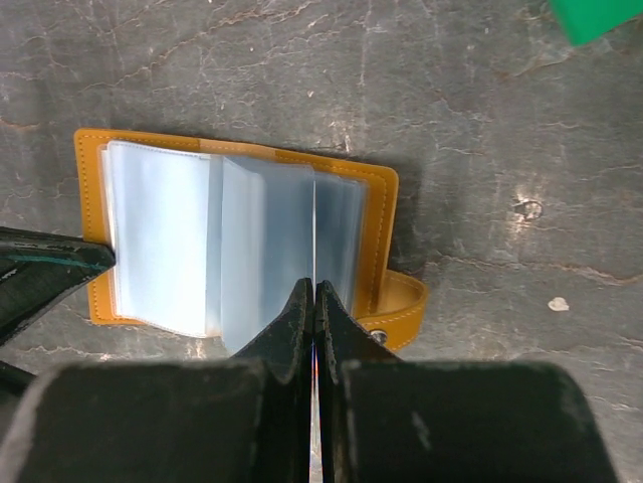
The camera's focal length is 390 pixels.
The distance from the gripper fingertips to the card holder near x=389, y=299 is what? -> roughly 46 mm
